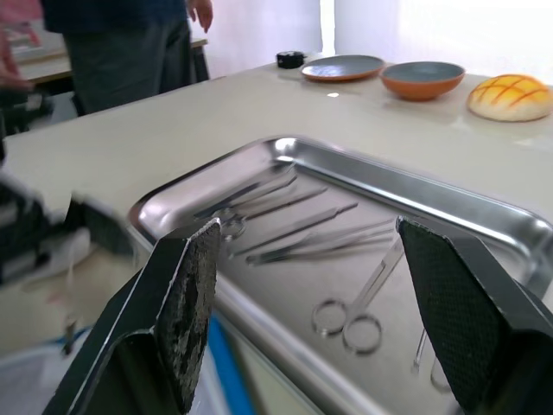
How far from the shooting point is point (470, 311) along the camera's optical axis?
6.6 cm

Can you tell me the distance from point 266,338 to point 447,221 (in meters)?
0.18

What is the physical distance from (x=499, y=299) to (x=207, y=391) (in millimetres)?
161

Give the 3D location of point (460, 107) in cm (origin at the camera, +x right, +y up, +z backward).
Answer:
(26.0, 13.5, -48.2)

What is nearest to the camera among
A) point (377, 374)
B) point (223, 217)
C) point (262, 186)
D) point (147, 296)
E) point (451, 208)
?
point (147, 296)

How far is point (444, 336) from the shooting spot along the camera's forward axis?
0.08 meters

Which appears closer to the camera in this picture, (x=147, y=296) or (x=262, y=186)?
(x=147, y=296)

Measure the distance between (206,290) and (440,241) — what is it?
0.06 metres

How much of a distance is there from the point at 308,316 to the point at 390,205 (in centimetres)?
14.1

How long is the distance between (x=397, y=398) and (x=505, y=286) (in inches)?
5.27

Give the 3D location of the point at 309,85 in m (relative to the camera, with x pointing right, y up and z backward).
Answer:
(0.064, 0.232, -0.675)

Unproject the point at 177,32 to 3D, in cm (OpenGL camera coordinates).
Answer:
(-27.6, 47.1, -93.9)

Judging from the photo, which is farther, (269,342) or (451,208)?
(451,208)

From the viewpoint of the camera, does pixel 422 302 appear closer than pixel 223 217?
Yes

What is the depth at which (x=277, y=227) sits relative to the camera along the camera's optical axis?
29.6 cm

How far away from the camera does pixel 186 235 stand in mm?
79

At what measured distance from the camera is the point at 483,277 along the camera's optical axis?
0.07 m

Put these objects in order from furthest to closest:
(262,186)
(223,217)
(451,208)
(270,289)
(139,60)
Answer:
(139,60) > (262,186) > (223,217) > (451,208) > (270,289)

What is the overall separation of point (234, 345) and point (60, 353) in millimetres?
112

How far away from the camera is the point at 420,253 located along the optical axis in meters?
0.09

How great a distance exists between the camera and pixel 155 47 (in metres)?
0.88

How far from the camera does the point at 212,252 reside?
9.3 centimetres

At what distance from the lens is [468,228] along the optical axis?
0.27 metres
